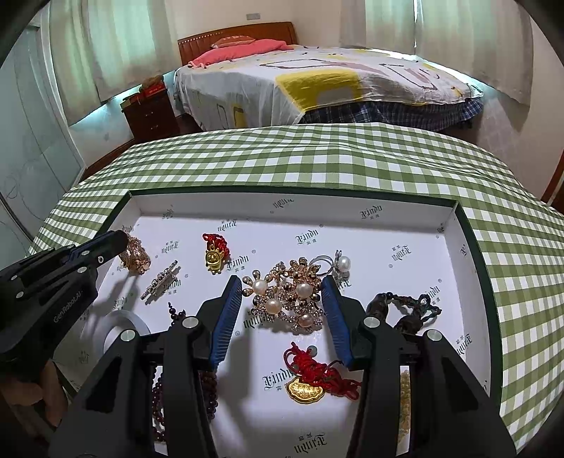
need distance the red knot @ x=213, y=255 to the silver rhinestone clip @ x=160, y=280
5.0 cm

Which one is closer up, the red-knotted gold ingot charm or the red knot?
the red-knotted gold ingot charm

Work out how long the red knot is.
3.2 cm

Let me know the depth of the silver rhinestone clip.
15.2 cm

